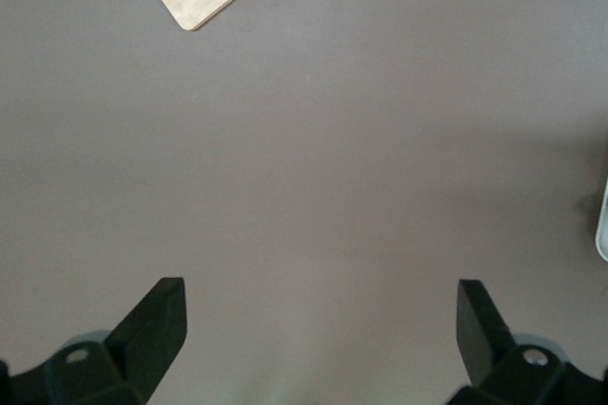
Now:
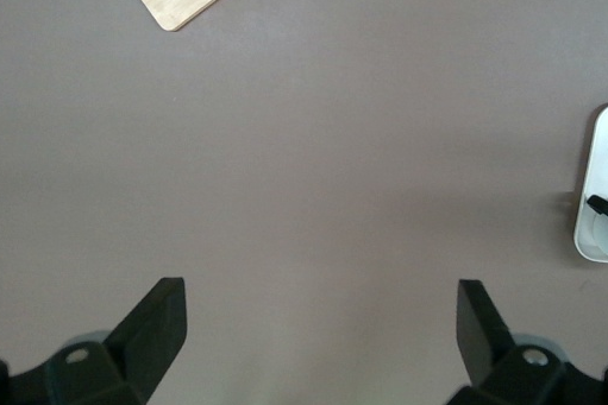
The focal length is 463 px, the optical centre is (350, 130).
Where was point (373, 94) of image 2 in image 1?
[387, 92]
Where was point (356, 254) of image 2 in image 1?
[371, 252]
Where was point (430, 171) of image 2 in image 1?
[445, 170]
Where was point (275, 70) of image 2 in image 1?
[291, 68]
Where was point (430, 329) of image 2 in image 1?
[445, 329]
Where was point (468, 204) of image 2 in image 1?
[484, 204]
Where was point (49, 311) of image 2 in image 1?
[79, 299]
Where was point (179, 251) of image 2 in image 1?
[198, 244]
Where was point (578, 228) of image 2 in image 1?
[600, 230]
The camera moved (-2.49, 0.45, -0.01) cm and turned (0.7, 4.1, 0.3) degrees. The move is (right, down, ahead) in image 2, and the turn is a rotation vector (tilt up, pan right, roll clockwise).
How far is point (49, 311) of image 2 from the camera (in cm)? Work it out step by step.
Match in image 1: (79, 299)
Lens distortion: small
Corrected for the turn = (79, 299) rotated by (-0.7, -4.1, -0.3) degrees = (32, 315)
Parallax in x = 32 - 49 = -17 px
Pixels from centre = 32 - 350 = -318 px
Depth = (focal length * move right - pixels from centre * move ahead) / parallax = (463 * (-2.49) - (-318) * (-0.01)) / (-17) = (-1152.87 - 3.18) / (-17) = -1156.05 / (-17) = 68.0 cm
